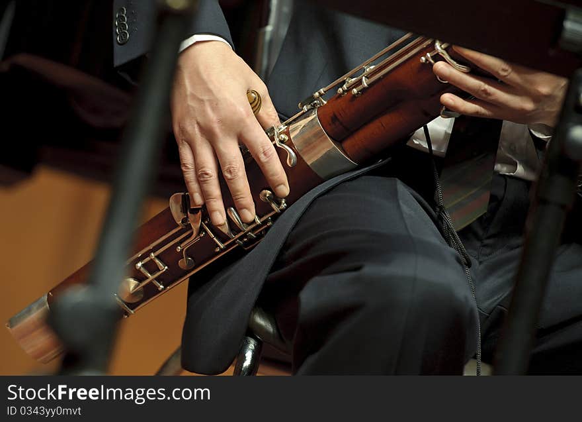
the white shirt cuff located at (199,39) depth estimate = 1.24 metres
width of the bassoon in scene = 0.08 metres
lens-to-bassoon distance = 1.21 metres
